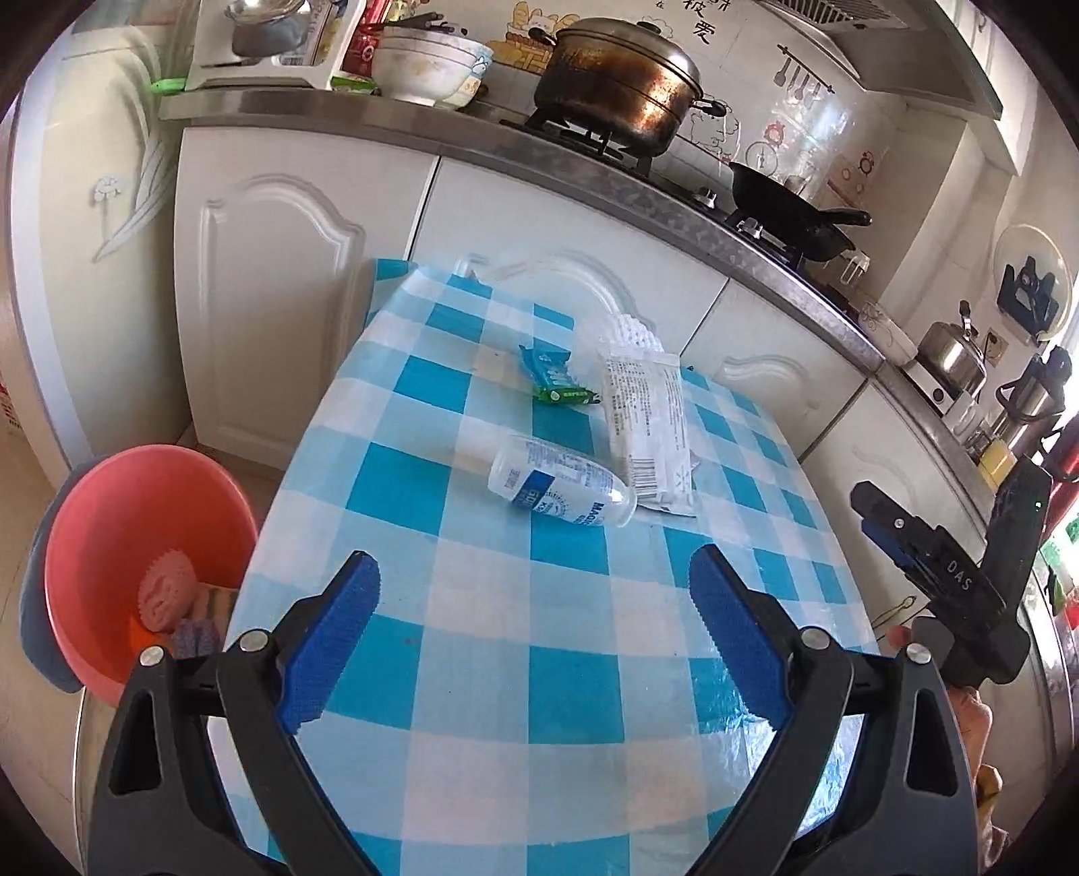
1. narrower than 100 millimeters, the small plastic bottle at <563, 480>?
Yes.
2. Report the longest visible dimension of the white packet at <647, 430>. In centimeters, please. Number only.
13.4
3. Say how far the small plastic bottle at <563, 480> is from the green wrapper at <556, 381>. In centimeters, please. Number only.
14.9
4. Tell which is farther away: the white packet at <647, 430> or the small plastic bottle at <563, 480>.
white packet
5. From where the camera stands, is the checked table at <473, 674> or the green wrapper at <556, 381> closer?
checked table
